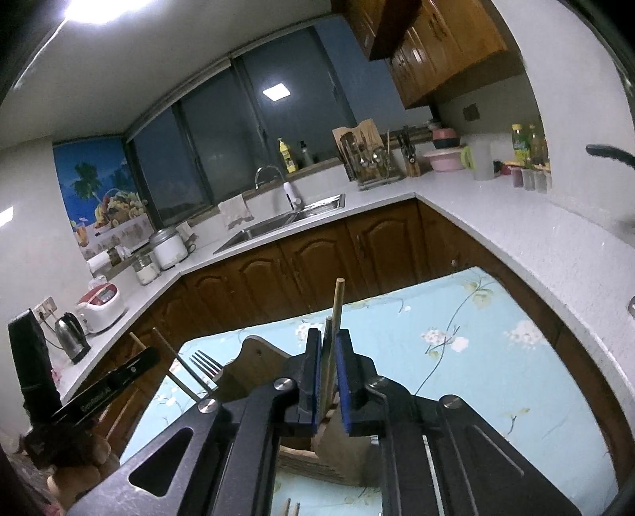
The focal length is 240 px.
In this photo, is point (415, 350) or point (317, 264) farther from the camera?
point (317, 264)

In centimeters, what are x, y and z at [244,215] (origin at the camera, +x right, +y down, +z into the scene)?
(-58.4, -42.1, 172.3)

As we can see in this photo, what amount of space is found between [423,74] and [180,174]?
2.008m

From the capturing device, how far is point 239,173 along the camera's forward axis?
1754 mm

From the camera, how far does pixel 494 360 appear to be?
26.2 centimetres

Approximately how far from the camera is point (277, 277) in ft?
4.283

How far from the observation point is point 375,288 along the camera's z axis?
128.9 centimetres

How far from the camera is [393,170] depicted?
1397 millimetres

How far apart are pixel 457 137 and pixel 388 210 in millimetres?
707

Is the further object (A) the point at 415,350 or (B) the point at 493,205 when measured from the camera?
(B) the point at 493,205

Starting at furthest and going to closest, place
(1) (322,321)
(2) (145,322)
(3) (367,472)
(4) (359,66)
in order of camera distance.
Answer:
(4) (359,66), (2) (145,322), (1) (322,321), (3) (367,472)

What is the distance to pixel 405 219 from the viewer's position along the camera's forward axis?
110.6 cm

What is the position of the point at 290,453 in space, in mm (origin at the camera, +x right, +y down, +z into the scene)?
(-27, 148, 159)

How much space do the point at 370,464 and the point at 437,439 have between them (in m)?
0.235

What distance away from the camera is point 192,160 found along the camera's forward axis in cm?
173.4

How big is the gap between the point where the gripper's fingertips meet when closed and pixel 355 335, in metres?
0.312

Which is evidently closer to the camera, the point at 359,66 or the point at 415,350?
the point at 415,350

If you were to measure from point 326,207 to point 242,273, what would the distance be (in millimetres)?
595

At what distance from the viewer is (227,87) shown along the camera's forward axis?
145.1cm

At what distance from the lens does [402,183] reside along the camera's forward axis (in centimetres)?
130.1

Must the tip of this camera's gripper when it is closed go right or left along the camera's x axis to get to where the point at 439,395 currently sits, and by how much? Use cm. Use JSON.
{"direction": "right", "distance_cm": 15.0}

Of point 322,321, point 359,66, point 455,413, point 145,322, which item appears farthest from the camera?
point 359,66

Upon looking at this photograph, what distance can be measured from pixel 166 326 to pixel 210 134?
1520mm

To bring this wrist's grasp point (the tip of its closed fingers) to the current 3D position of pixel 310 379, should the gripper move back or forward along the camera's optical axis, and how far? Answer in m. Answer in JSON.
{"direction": "back", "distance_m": 0.049}

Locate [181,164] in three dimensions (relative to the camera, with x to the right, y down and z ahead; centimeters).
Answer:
(-125.4, -95.8, 174.8)

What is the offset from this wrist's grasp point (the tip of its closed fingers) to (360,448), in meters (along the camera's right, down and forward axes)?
(0.038, 0.145, 0.072)

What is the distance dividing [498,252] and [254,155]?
1.777m
